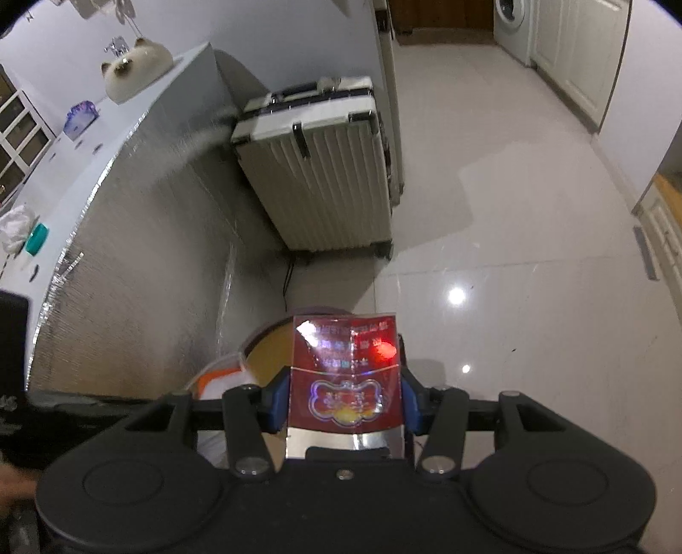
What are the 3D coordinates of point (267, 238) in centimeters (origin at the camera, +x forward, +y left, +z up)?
(90.8, 23.9, 17.1)

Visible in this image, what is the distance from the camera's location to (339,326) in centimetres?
14.2

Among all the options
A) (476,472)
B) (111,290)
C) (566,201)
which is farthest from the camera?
(566,201)

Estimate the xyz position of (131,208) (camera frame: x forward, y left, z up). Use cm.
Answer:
(37.1, 31.5, 12.8)

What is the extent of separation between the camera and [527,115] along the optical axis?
126.9 centimetres

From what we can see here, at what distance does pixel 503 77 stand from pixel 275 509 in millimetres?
2253

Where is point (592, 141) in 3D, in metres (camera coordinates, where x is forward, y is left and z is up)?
(1.097, -1.236, 0.784)

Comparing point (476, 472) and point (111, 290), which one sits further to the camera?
point (111, 290)

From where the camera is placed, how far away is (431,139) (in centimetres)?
127.3

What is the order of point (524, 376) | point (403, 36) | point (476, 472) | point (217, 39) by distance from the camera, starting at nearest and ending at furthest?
point (476, 472) < point (217, 39) < point (524, 376) < point (403, 36)

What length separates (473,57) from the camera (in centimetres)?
164.3

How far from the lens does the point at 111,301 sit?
1.088ft

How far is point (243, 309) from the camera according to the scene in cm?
71.8

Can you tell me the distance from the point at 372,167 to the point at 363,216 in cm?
18.8

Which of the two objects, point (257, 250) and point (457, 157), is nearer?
point (257, 250)

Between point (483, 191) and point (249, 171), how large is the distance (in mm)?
860

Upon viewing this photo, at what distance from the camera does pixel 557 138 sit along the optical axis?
1168mm

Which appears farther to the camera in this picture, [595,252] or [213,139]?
[595,252]

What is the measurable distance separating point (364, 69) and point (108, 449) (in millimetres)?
884

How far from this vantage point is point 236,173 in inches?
28.10

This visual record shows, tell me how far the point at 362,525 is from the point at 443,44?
2744mm

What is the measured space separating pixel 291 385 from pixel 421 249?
0.969 meters

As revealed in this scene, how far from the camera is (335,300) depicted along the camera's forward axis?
1016 millimetres
